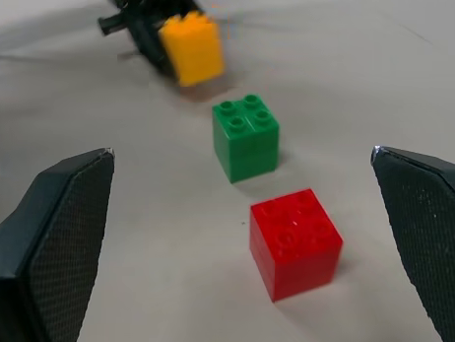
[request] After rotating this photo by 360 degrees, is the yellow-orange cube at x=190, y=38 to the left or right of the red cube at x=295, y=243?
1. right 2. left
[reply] 2
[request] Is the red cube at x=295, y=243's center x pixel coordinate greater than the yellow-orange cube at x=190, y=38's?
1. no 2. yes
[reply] 2
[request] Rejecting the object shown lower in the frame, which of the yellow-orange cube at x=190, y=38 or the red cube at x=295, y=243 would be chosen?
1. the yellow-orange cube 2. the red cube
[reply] 1
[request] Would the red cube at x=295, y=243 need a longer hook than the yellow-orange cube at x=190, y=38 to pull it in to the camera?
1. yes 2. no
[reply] 2
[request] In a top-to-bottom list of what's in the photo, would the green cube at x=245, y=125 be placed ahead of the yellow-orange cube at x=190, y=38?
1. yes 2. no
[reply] 2
